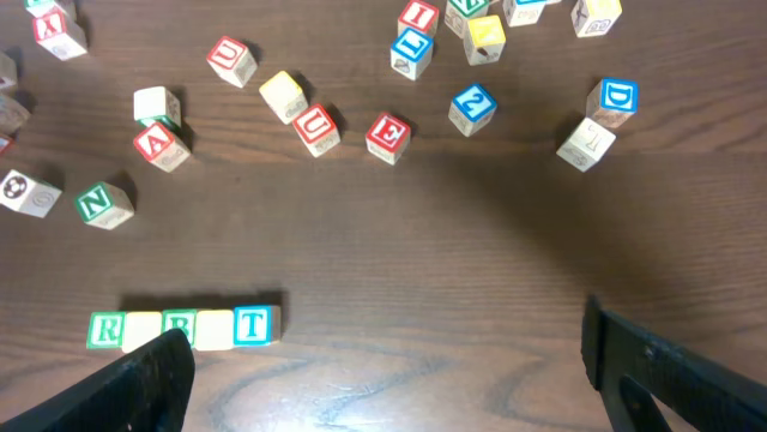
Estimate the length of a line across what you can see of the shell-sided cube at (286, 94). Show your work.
Actual span ≈ 3.3 cm
Opposite edges: (270, 108), (298, 85)
Apparent span = sqrt((298 - 270)^2 + (108 - 85)^2) = 36 px
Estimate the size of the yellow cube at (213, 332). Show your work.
Actual span ≈ 3.0 cm
Opposite edges: (213, 311), (213, 349)
Apparent span = 349 - 311 = 38 px
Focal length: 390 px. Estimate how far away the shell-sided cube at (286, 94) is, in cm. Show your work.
Distance = focal length * actual span / apparent span = 390 * 3.3 / 36 = 35.8 cm
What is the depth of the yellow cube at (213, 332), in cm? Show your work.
Distance = focal length * actual span / apparent span = 390 * 3.0 / 38 = 30.8 cm
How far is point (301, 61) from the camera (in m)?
0.40
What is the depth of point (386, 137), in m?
0.34
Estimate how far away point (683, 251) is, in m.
0.34
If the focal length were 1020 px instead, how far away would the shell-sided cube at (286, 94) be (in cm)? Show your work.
Distance = focal length * actual span / apparent span = 1020 * 3.3 / 36 = 93.5 cm
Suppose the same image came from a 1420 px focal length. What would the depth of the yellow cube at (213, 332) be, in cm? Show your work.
Distance = focal length * actual span / apparent span = 1420 * 3.0 / 38 = 112.1 cm
